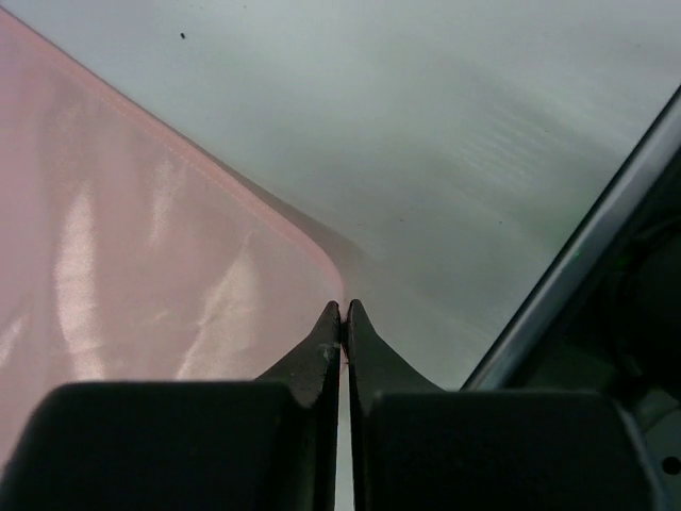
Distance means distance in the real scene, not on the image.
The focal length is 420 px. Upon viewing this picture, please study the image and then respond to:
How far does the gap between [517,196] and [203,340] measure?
0.443 ft

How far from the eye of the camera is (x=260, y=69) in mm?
165

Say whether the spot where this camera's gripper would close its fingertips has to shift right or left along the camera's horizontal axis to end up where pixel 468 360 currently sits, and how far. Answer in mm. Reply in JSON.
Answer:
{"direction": "right", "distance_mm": 48}

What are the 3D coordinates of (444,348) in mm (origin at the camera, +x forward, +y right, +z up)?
(157, 37, -34)

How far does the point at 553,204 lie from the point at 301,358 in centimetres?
11.0

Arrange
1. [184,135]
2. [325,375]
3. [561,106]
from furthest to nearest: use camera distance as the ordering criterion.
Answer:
[184,135], [561,106], [325,375]

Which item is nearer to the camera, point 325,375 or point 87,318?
point 325,375

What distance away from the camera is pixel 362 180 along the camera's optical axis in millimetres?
161

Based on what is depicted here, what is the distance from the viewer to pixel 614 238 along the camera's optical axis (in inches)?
5.68

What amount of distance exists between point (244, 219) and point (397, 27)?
95 millimetres

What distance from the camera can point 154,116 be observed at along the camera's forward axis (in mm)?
172

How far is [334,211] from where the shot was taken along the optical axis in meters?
0.162

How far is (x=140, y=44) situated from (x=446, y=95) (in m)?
0.127

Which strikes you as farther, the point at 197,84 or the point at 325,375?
the point at 197,84

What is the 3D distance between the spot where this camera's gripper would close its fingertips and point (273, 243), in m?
0.040

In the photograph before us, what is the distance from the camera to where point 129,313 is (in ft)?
0.574

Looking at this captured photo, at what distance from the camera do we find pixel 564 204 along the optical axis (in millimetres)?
150

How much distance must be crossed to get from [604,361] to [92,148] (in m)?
0.218

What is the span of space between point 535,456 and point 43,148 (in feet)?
0.712

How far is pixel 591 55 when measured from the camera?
148 millimetres

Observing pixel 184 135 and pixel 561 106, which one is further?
pixel 184 135

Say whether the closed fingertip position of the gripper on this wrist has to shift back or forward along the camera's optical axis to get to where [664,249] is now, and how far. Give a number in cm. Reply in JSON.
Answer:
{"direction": "back", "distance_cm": 2.7}

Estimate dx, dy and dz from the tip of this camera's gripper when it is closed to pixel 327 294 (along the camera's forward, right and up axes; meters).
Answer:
(0.014, -0.006, 0.004)

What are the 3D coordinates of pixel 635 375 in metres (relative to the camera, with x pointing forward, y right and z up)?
(0.140, 0.099, -0.040)

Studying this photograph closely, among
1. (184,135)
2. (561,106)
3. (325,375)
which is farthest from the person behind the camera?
(184,135)

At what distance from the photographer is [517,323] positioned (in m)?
0.153

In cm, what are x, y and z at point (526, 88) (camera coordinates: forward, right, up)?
(15.2, 6.6, 6.2)
